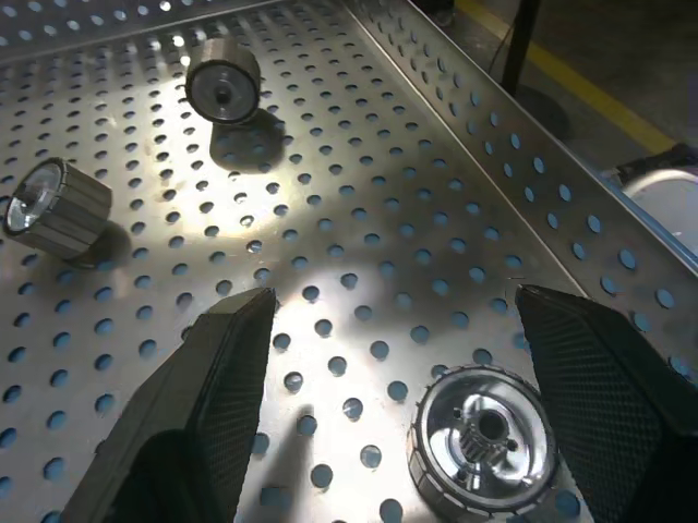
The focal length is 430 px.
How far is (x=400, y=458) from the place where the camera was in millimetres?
125

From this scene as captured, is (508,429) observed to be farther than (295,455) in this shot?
No

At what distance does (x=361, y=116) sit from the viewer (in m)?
0.222

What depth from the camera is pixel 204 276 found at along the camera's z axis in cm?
16.9

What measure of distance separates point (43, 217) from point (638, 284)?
0.206m

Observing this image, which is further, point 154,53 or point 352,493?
point 154,53

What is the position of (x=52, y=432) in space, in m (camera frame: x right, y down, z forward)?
(-0.096, 0.054, 0.136)

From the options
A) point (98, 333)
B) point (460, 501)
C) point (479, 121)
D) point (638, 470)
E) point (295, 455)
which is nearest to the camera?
point (638, 470)

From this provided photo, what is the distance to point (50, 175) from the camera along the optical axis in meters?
0.167

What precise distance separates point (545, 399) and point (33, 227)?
0.178 m

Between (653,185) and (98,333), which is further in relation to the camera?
(653,185)

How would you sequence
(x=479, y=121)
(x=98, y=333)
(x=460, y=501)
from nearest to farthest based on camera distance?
(x=460, y=501) < (x=98, y=333) < (x=479, y=121)

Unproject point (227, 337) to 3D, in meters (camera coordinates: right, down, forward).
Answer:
(-0.022, 0.013, 0.077)

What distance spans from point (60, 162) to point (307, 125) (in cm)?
11.1

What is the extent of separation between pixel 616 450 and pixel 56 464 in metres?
0.151

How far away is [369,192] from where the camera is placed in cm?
18.9

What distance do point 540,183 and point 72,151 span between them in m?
0.227

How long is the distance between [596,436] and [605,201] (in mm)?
91

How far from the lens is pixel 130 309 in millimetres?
162

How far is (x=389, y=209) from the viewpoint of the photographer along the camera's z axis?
7.17 inches

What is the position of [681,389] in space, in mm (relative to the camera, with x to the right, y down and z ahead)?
(49, 19, 63)

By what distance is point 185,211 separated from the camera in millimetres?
190

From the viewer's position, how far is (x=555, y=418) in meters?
0.088
